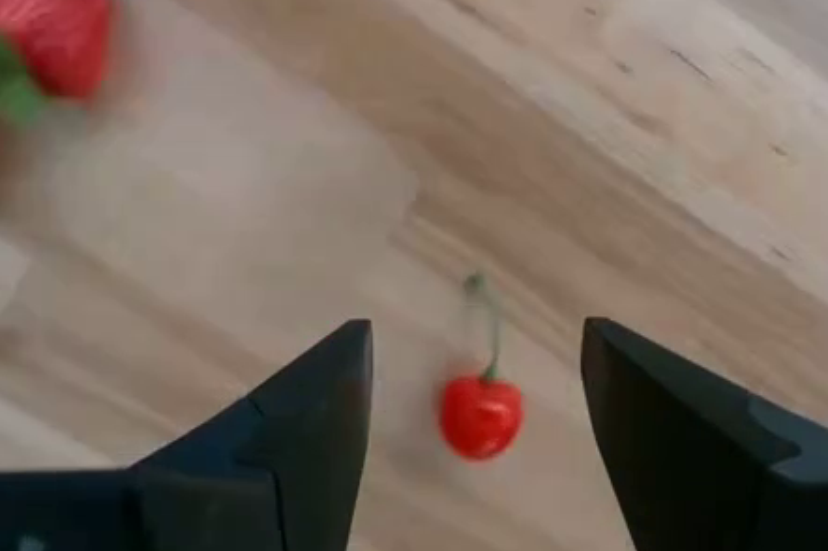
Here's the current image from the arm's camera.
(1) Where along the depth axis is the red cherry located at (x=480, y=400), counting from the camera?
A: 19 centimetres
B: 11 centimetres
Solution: A: 19 centimetres
